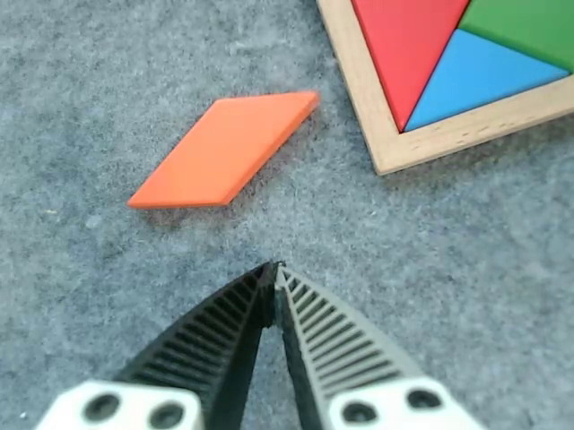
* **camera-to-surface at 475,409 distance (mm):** 121
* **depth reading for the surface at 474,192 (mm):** 126
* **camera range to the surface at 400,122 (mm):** 122
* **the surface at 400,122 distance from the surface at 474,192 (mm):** 32
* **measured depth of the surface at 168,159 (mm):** 136
